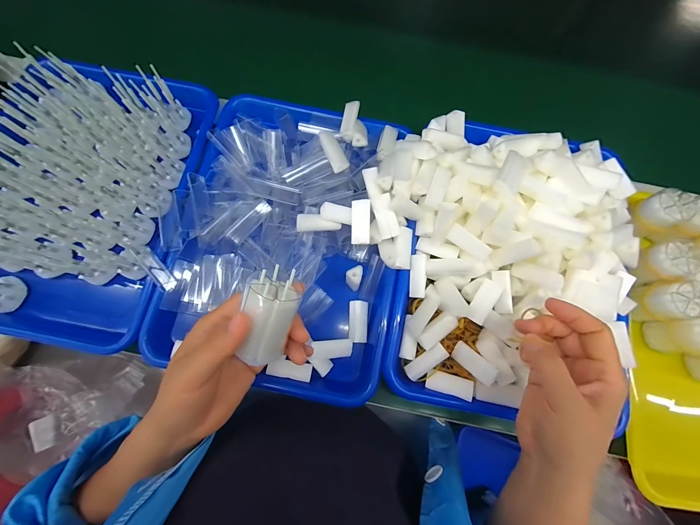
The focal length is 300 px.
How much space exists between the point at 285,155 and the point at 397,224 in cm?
15.8

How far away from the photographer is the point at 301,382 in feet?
0.99

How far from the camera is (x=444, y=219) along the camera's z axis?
30.7cm

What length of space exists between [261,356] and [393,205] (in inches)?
7.46

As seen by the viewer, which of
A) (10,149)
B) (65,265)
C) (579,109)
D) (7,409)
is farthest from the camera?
(579,109)

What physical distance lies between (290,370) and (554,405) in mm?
230

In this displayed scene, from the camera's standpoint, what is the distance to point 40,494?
9.06 inches

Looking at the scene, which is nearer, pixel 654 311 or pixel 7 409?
pixel 654 311

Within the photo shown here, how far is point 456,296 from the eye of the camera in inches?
11.99

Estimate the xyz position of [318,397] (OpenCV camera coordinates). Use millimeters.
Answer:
(-32, 136, 298)

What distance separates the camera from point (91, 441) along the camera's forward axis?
0.26m

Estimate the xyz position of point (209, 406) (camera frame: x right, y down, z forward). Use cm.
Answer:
(-10.3, 10.6, 21.7)

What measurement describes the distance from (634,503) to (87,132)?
4.767 ft

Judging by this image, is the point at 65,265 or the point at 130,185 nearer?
the point at 65,265

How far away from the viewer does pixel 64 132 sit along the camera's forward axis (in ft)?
1.07

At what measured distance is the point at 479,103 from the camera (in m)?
1.39

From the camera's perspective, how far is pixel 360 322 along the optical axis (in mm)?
324

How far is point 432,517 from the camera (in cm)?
22.5

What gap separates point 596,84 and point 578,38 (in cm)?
23.0

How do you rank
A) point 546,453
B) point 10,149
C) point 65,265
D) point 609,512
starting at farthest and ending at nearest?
point 609,512
point 10,149
point 65,265
point 546,453

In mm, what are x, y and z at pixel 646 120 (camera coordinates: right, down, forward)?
(1028, -494, 1025)

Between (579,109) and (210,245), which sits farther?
(579,109)

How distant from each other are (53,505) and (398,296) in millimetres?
324
